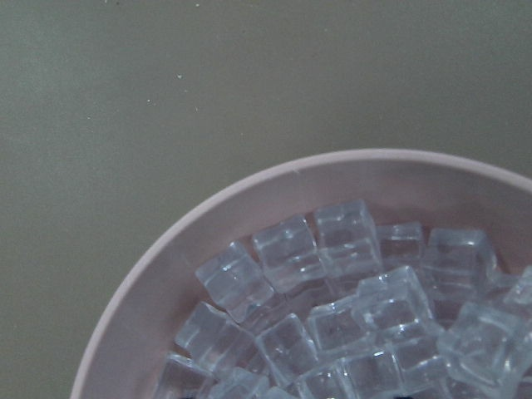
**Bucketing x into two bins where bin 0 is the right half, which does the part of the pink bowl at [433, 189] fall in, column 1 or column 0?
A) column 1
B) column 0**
B) column 0

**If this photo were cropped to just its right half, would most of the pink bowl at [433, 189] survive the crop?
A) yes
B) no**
A) yes

